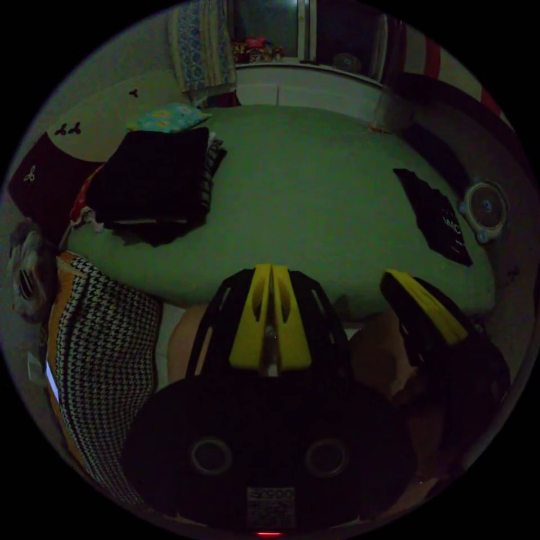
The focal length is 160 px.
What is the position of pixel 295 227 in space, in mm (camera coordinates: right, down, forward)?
(70, -142, 453)

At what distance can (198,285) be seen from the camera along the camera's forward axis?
45.9 cm

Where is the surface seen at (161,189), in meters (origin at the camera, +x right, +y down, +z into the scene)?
(-0.331, -0.256, 0.361)

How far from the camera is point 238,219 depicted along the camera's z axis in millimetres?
464

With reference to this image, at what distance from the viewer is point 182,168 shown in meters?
0.389

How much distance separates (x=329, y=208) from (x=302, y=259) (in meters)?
0.205

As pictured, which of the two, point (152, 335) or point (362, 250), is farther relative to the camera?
point (152, 335)

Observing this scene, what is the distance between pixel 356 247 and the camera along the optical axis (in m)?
0.436

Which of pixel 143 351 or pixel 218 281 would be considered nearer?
pixel 218 281

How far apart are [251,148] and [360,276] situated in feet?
2.265

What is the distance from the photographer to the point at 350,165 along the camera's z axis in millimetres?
535

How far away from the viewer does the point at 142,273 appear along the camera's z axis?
0.458m

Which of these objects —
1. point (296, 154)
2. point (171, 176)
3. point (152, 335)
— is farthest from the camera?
point (152, 335)

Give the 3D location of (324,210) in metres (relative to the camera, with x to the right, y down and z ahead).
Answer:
(0.172, -0.211, 0.468)

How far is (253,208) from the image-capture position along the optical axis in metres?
0.473

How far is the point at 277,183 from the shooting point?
1.639 feet

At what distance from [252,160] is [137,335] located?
3.607 feet

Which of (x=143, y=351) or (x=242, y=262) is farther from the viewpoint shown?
(x=143, y=351)

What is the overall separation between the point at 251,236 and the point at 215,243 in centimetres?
10.9

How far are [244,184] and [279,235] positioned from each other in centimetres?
24.7

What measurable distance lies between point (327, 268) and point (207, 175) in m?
0.489

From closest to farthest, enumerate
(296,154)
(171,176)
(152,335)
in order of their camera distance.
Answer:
(171,176), (296,154), (152,335)

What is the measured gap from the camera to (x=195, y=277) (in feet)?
1.482
